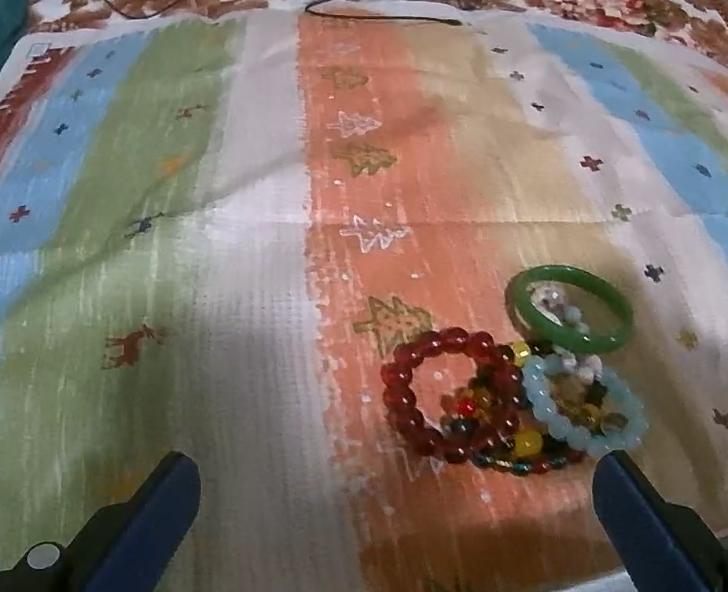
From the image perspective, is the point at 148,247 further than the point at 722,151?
No

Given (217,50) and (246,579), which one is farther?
(217,50)

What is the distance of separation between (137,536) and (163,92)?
430mm

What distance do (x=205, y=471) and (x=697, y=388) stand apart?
27.6 cm

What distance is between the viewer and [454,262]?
0.287 metres

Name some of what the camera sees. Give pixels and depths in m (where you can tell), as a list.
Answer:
- red bead bracelet (448, 391)
- striped cloth (263, 277): 0.270 m
- green bangle (570, 308)
- pale blue bead bracelet (586, 406)

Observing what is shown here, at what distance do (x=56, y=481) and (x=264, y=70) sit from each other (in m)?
0.392

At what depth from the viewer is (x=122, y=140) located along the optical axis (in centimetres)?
35.5

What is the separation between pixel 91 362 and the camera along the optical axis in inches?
8.93

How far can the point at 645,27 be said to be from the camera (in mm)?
669

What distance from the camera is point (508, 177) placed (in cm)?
34.2

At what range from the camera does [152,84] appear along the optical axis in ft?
1.363

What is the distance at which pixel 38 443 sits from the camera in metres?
0.195

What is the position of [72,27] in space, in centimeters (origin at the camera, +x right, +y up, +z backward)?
(-41.9, 38.5, -51.8)

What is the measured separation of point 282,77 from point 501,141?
20.9 cm

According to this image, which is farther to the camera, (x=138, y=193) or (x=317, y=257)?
(x=138, y=193)

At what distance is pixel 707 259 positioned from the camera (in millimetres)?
303

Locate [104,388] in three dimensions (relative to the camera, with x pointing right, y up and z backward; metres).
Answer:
(-0.133, -0.045, -0.218)
